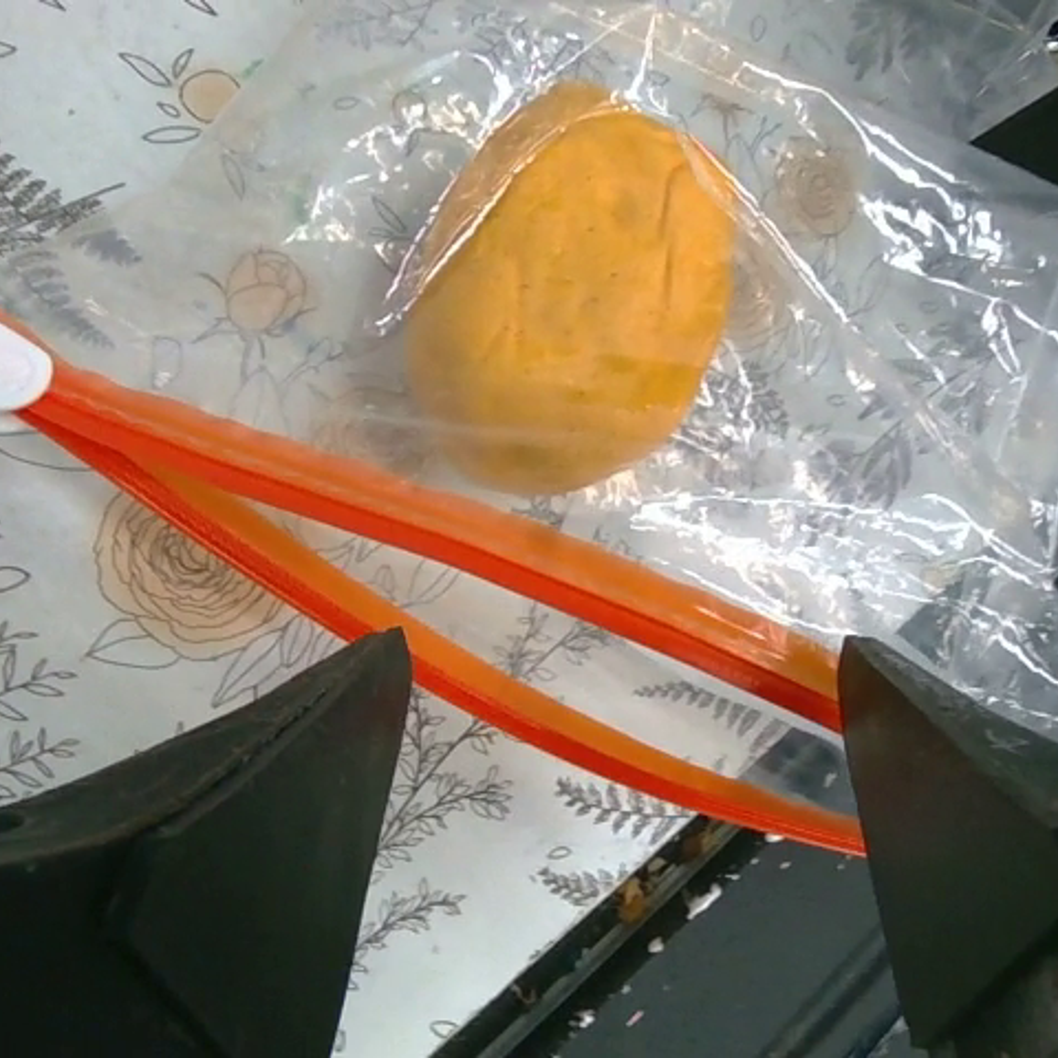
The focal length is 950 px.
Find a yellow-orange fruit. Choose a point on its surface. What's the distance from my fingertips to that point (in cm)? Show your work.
Where the fingertips would meet: at (618, 659), depth ≈ 14.9 cm
Yellow-orange fruit: at (567, 318), depth ≈ 17.8 cm
Forward = object depth − fingertip depth = 17.8 − 14.9 = 2.9 cm
Right of the fingertips ≈ -1.0 cm
Down from the fingertips ≈ -6.0 cm
Total distance = √(forward² + right² + down²) = √(2.9² + (-1.0)² + (-6.0)²) = 6.7 cm
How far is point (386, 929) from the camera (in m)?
0.198
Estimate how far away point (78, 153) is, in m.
0.191
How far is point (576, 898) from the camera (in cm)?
21.6
